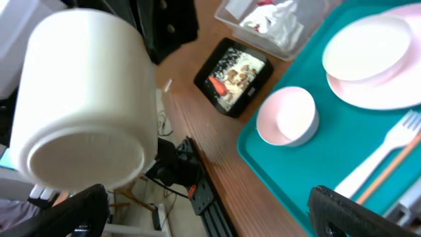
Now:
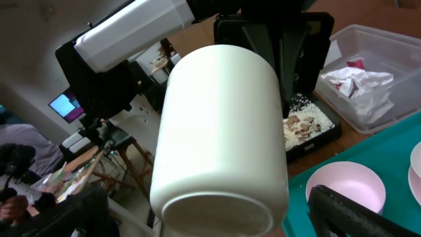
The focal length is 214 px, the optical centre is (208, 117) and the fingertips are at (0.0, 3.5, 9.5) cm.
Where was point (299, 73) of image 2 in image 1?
[173, 24]
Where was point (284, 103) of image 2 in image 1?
[150, 51]
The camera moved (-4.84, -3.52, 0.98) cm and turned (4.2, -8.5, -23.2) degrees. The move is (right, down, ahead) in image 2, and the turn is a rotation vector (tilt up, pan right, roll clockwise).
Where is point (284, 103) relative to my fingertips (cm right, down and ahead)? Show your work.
Same point in image 1: (150, 51)
Lens distortion: small
Without the rotation = (150, 51) rotated by (-4.2, 8.5, 23.2) degrees = (209, 58)
Parallax in x = 209 - 284 = -75 px
Pixels from centre = 209 - 208 = 1 px
Depth = (focal length · move right - pixels from centre · move ahead) / parallax = (214 · (-4.84) - 1 · 0.98) / (-75) = (-1035.76 - 0.98) / (-75) = -1036.74 / (-75) = 13.8 cm
Right of the camera = (x - centre x) · depth / focal length = (284 - 208) · 13.8 / 214 = 4.9 cm
Down from the camera = (y - centre y) · depth / focal length = (103 - 117) · 13.8 / 214 = -0.9 cm
Offset = (right, down, depth) - fingertips = (4.9, -0.9, 13.8) - (0.0, 3.5, 9.5) = (4.9, -4.4, 4.3) cm
Between the fingers? no
